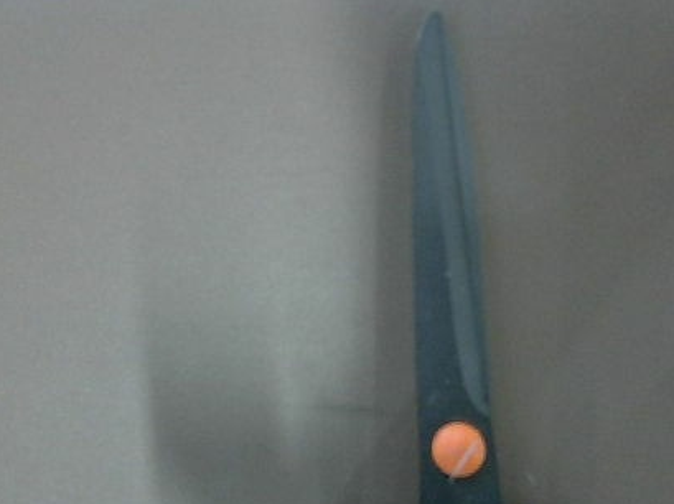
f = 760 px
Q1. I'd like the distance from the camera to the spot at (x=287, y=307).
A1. I'd estimate 152 mm.

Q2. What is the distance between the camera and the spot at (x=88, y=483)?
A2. I'd say 158 mm.

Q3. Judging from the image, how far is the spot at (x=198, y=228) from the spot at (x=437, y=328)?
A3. That's roughly 51 mm.

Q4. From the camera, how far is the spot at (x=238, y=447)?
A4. Estimated at 154 mm.

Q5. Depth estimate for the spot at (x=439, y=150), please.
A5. About 146 mm.

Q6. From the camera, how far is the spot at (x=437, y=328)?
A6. I'd say 145 mm.

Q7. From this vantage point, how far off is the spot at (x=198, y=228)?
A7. The depth is 153 mm.

